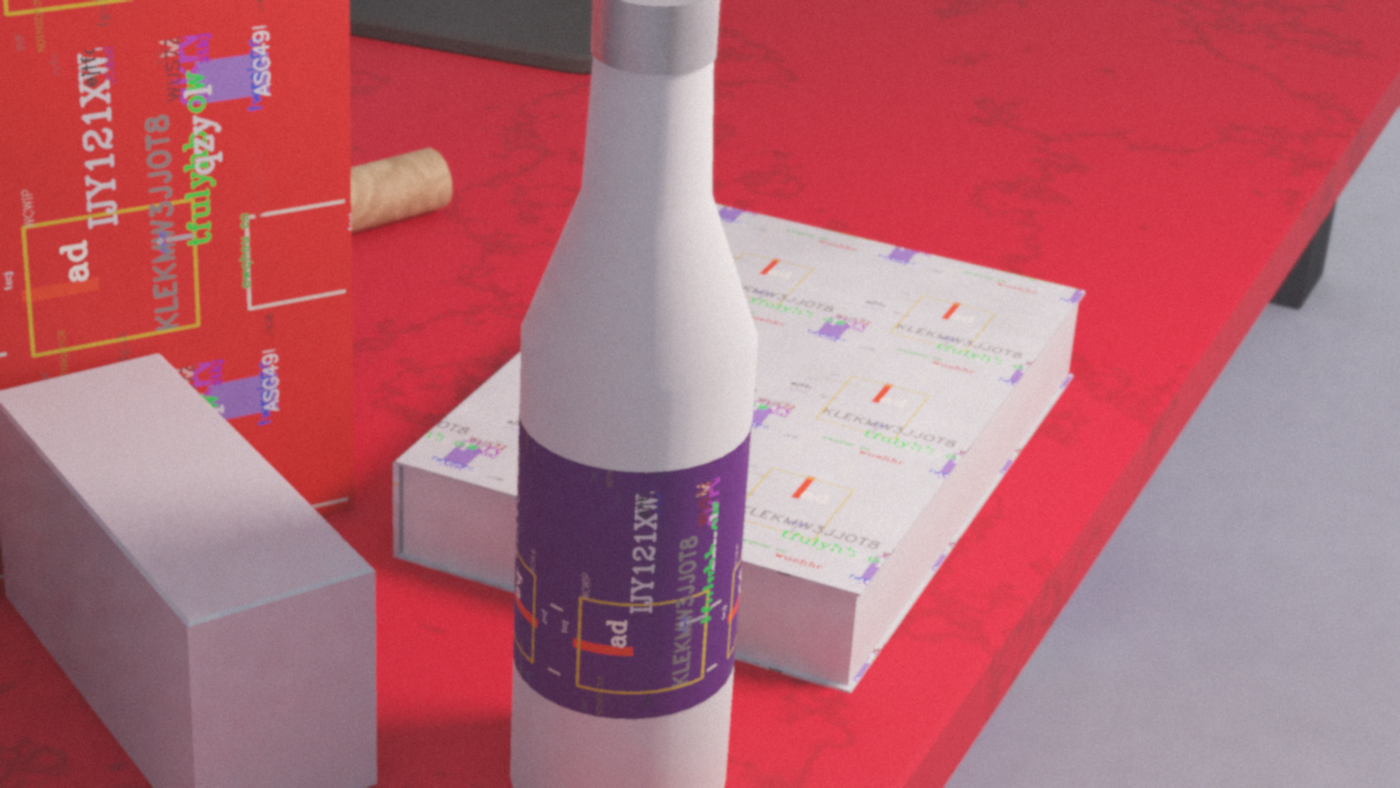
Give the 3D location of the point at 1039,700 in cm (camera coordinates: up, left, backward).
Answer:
(-24.0, -26.6, -201.4)

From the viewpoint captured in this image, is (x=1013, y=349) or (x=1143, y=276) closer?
(x=1013, y=349)

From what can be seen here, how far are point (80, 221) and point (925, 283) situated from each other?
317mm

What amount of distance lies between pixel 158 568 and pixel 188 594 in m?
0.01

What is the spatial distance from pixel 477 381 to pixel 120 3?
23.8 centimetres

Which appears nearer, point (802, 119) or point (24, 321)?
point (24, 321)

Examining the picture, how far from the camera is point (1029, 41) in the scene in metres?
1.24

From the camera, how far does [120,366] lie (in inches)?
29.92

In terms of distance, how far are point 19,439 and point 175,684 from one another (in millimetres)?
106

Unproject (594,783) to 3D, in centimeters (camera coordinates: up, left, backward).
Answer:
(-10.3, 2.8, -68.3)

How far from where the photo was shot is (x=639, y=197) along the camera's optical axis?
2.022 feet

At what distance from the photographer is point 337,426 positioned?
0.81 meters

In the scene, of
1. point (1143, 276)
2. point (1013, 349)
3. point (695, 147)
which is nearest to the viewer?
point (695, 147)

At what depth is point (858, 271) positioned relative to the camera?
92.7 centimetres

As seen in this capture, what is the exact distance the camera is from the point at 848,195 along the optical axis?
107.2 cm

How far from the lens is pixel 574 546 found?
65.1 cm

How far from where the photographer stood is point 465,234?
1.02 m

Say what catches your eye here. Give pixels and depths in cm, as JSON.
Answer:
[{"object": "bottle", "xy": [634, 435], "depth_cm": 63.1}]
